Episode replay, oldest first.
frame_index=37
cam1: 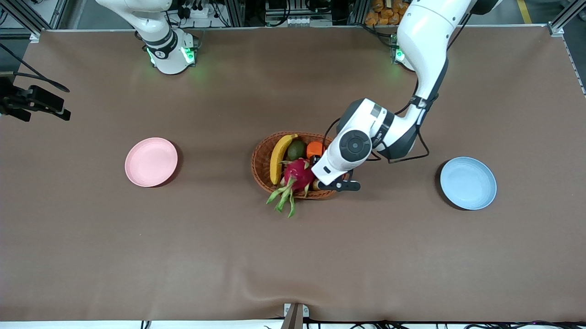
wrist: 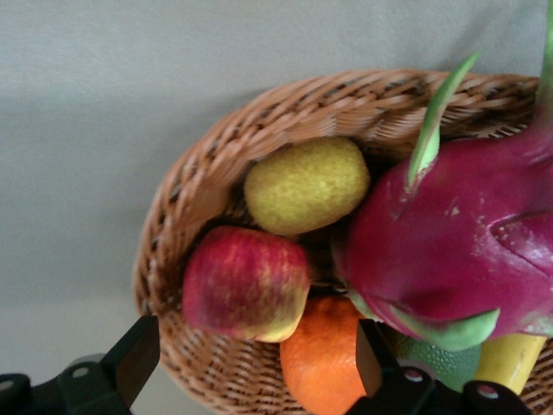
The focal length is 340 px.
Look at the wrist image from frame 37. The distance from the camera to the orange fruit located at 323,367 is 19.5 centimeters.
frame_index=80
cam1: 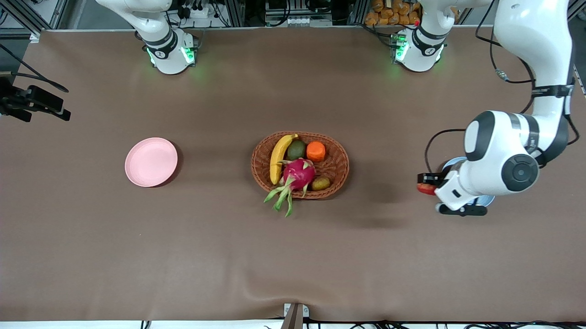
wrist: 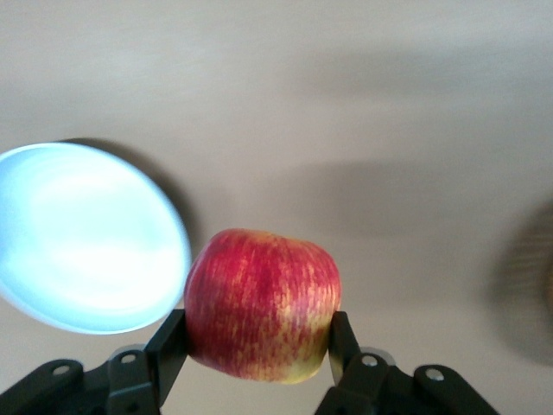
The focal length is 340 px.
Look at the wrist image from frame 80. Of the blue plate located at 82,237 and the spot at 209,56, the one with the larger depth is the blue plate located at 82,237.
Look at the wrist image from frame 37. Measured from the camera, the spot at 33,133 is 20.9 centimeters away.
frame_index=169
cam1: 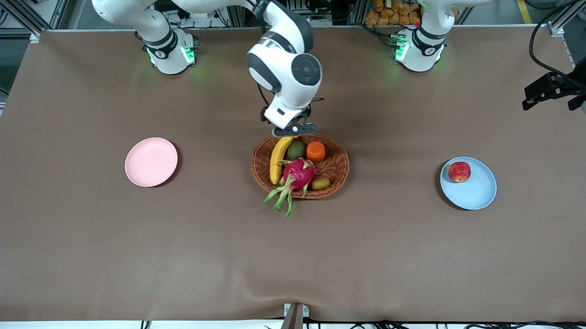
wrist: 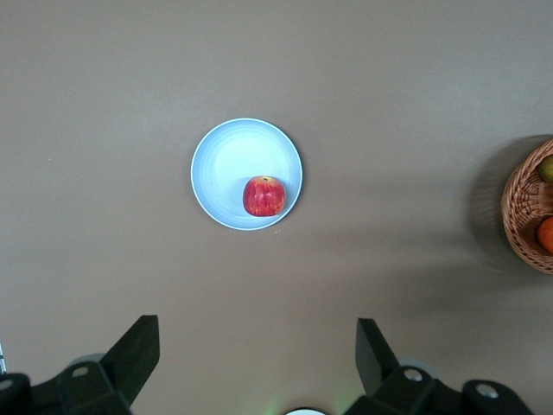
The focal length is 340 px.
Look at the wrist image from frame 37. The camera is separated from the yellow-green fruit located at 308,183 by 15.8 centimeters.
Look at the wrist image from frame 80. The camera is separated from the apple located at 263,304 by 12.4 centimeters.
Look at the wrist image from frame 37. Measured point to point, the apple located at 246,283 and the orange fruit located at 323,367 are 7.5 centimeters apart.
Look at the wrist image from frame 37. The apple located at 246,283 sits 16.6 centimeters from the camera.
